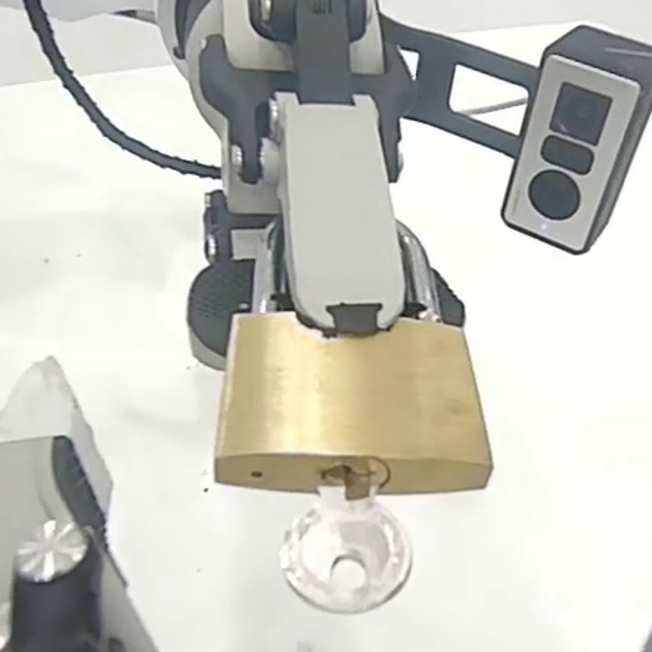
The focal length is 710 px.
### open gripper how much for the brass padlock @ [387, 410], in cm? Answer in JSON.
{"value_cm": 2.7}

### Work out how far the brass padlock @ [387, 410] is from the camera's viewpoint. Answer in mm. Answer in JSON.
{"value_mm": 121}

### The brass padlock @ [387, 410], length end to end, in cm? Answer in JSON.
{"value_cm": 4.6}

